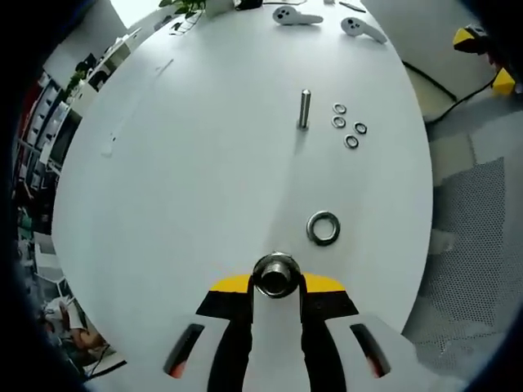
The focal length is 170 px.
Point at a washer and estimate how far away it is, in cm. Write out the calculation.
Pixel: (320, 216)
Edges: (314, 242), (333, 214)
Size in the image = sqrt((333 - 314)**2 + (242 - 214)**2) = 34 px
Physical size ~ 3.5 cm
Distance = focal length * physical size / size in the image = 170 * 3.5 / 34 = 17.5 cm
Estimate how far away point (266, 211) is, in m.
0.180
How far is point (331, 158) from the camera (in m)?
0.187
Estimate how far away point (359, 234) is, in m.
0.167
